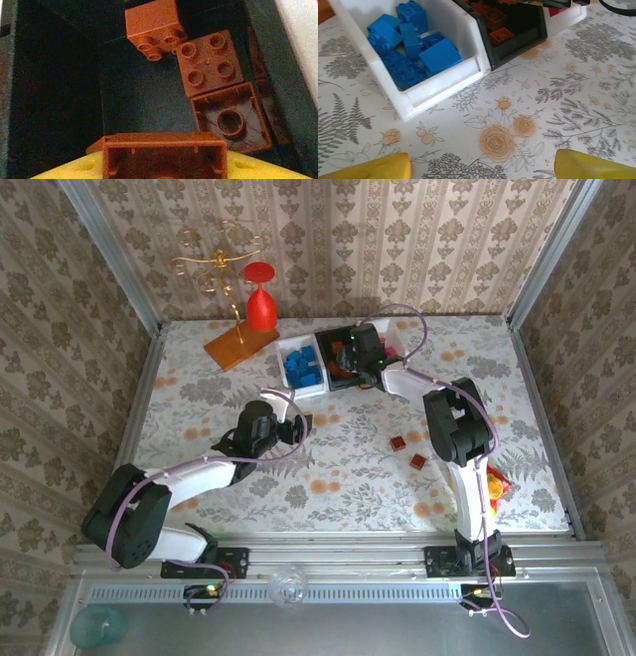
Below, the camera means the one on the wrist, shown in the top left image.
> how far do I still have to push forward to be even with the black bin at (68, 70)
7.8 cm along the approach axis.
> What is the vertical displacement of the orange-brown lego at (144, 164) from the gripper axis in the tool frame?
Target offset 0.7 cm up.
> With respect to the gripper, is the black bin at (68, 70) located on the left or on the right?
Left, judging by the image.
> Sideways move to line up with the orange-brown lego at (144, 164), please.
Approximately 0.6 cm to the left.
